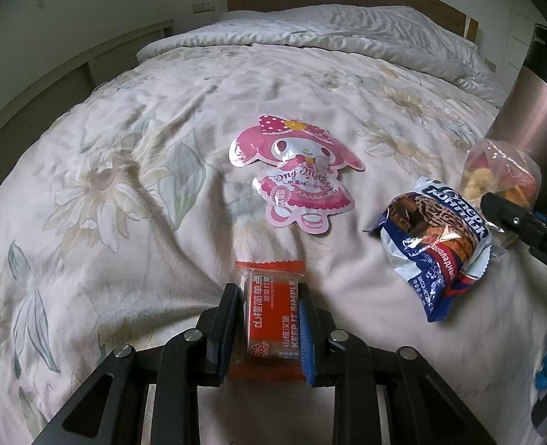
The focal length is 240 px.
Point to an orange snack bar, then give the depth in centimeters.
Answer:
[271,316], 9.4 centimeters

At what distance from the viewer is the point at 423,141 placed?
20.6 centimetres

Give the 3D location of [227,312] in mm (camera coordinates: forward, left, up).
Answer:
(90, 18, -36)

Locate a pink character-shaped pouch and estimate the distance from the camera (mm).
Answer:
(297, 171), 145 mm

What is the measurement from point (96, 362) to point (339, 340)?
111mm

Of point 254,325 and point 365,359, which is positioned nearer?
point 365,359

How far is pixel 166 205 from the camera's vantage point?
0.429 feet

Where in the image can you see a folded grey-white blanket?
(339, 29)

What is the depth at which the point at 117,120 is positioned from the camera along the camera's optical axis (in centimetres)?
21.4

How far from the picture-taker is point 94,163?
16.2 cm

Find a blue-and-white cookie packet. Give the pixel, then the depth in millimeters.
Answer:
[439,240], 100 millimeters

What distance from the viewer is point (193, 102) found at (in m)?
0.221

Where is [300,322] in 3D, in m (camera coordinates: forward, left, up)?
(0.091, -0.011, -0.041)

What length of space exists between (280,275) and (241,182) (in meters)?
0.069

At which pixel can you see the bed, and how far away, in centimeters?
(109,240), 10.9 centimeters

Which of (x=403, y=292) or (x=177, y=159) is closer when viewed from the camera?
(x=403, y=292)

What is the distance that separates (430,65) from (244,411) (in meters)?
0.842

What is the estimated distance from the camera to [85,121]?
230 millimetres

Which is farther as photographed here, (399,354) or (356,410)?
(399,354)

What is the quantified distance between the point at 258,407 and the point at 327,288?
0.065m

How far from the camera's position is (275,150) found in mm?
156

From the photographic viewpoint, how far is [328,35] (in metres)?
0.485
